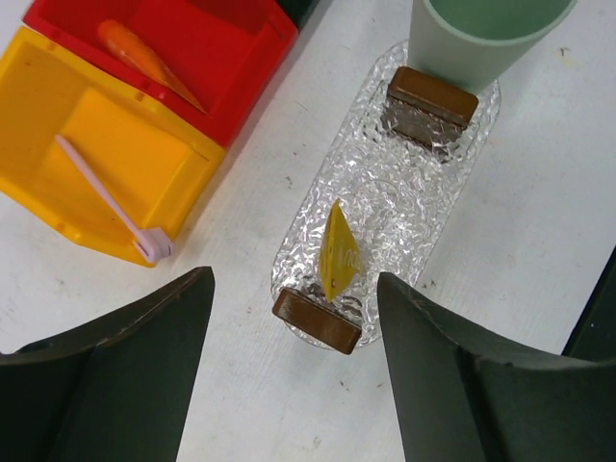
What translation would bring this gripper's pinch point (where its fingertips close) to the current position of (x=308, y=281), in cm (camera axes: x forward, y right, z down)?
(17.8, 0.7, 2.3)

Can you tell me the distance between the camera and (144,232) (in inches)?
11.64

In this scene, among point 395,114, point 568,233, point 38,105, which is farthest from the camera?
point 38,105

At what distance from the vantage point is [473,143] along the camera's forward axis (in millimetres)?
324

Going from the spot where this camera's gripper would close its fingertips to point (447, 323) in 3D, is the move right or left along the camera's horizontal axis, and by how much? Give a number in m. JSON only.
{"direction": "right", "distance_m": 0.039}

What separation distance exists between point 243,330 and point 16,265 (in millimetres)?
234

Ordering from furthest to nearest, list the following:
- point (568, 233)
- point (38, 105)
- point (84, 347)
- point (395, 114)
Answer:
point (38, 105) > point (568, 233) > point (395, 114) > point (84, 347)

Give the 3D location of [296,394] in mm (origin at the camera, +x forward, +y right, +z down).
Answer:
(324, -8, 136)

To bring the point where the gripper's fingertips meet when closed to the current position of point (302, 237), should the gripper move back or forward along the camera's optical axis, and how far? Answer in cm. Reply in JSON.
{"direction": "forward", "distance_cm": 18.3}

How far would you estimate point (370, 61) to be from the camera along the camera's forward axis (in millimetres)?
343

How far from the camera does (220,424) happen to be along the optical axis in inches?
12.91

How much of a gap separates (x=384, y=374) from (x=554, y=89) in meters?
0.285

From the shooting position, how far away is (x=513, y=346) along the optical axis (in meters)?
0.078

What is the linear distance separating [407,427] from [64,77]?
39.4 cm

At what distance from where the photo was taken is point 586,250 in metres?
0.308

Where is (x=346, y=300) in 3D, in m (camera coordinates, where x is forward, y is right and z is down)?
(0.266, 0.029, 0.046)

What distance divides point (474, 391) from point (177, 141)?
13.55 inches

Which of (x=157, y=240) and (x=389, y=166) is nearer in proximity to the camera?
(x=157, y=240)

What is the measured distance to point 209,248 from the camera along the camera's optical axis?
34.4 cm

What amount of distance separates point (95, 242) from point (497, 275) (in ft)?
1.055

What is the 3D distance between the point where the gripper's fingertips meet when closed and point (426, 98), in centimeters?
17.0

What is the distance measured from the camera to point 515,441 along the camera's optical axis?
2.17 inches

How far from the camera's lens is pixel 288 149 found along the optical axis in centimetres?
34.4

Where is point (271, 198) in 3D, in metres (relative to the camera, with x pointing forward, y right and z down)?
(0.341, -0.031, -0.033)

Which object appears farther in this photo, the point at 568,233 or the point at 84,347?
the point at 568,233

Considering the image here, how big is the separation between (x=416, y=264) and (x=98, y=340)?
0.278 metres
